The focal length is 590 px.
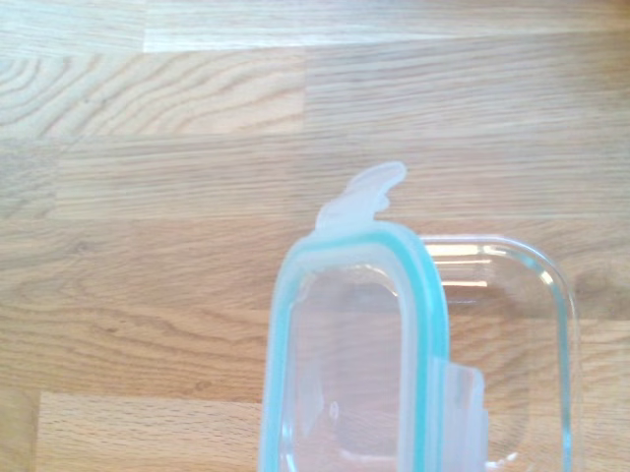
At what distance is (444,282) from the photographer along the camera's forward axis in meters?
0.312

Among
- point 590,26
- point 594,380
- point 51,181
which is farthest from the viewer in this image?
point 51,181

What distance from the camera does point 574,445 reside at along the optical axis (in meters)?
0.293

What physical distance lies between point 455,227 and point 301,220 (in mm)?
84

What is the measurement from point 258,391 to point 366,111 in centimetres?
16.6

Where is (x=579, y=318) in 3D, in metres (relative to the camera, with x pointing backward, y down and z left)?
(-0.300, 0.039, -0.129)

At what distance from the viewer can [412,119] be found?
12.81 inches

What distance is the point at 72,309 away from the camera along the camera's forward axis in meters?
0.345

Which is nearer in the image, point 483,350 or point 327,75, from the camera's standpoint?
point 483,350

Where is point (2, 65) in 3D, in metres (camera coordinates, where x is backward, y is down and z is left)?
(-0.372, -0.110, 0.201)

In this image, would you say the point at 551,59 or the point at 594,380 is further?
the point at 551,59

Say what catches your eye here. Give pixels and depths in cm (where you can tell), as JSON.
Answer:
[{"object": "lid", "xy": [346, 373]}, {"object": "container", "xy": [536, 325], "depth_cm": 30.2}]

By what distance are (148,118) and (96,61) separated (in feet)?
0.166

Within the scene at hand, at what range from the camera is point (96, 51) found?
36.2 cm

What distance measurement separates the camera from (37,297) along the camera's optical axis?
0.350 meters

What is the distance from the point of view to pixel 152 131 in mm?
350

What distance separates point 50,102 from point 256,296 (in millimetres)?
177

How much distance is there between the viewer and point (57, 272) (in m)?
0.349
